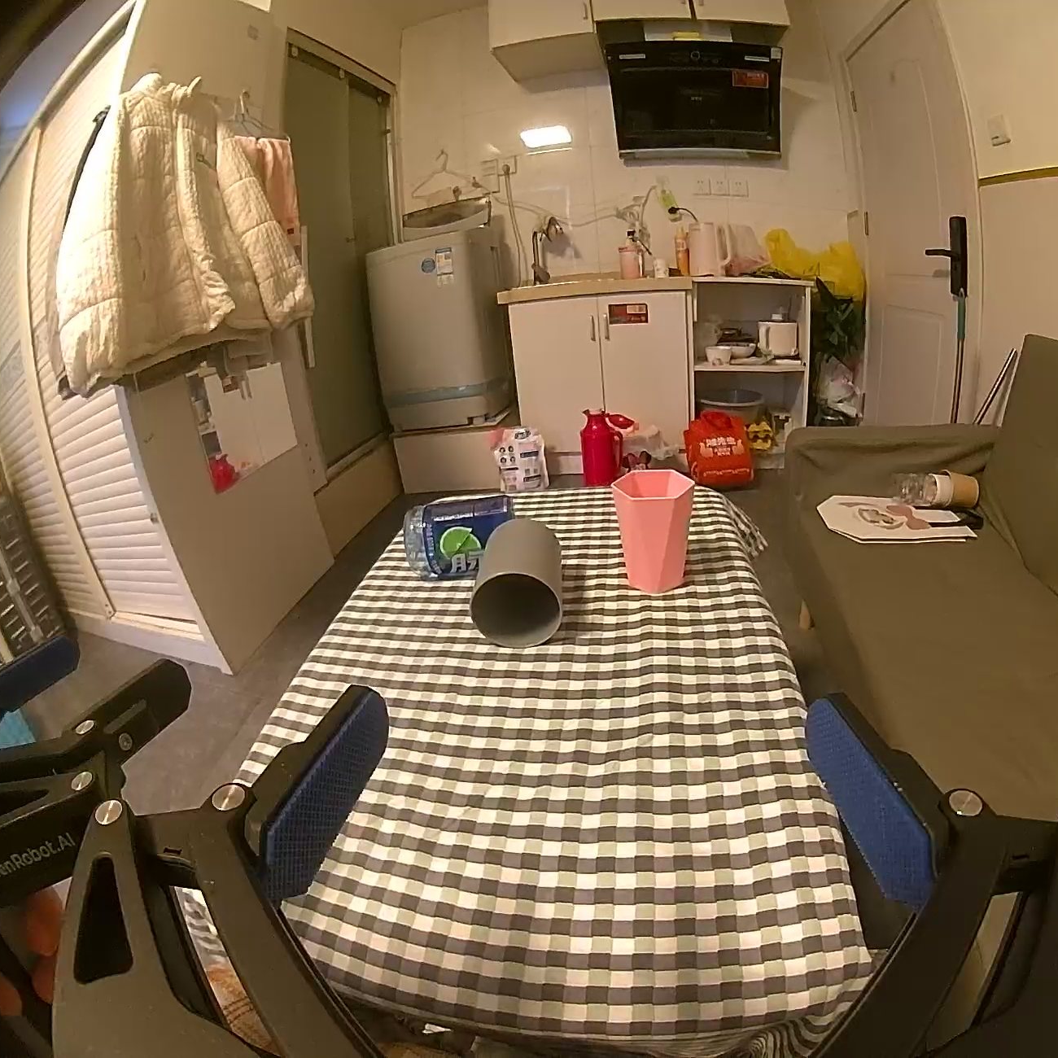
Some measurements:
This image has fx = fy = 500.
(1) how long the pink cup @ (651, 501) is? [m] Return JSON.
Solution: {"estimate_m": 0.107}
(2) Not the length, the width: how wide is the pink cup @ (651, 501)? [m] Return JSON.
Solution: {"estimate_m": 0.057}
(3) What's the camera's distance to the blue plastic bottle? [m] Return JSON.
Solution: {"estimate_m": 0.462}
(4) I'd like to know the distance between the grey cup @ (516, 608) and the blue plastic bottle @ (448, 534). [m] Return JSON.
Solution: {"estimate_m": 0.104}
